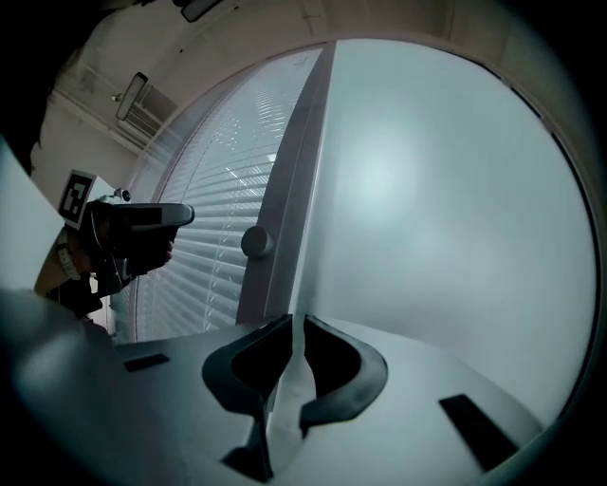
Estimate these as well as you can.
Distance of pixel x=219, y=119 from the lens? 34 centimeters or so.
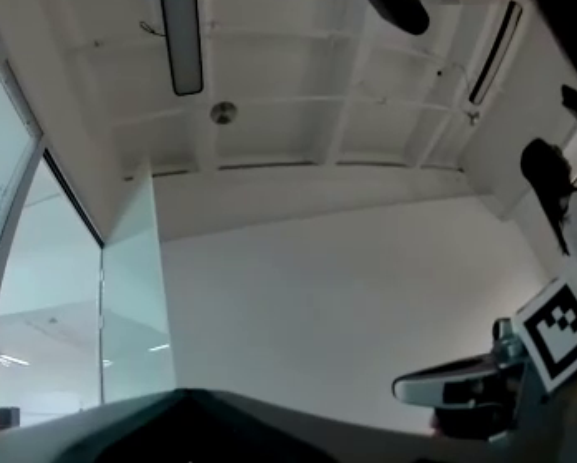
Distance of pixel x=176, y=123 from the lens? 237 centimeters or so.
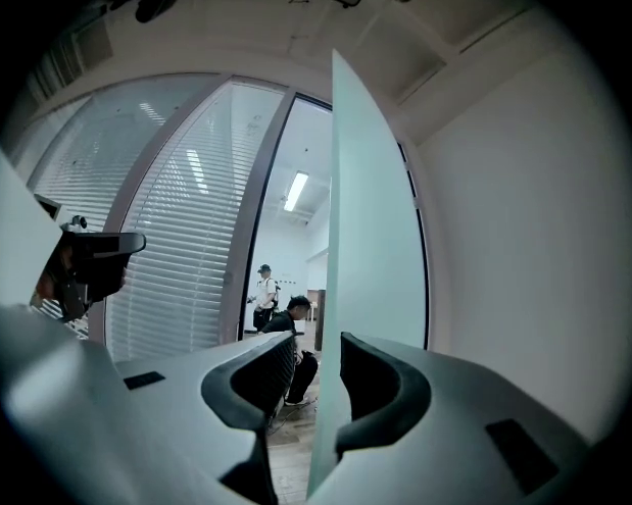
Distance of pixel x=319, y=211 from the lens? 434 centimeters or so.
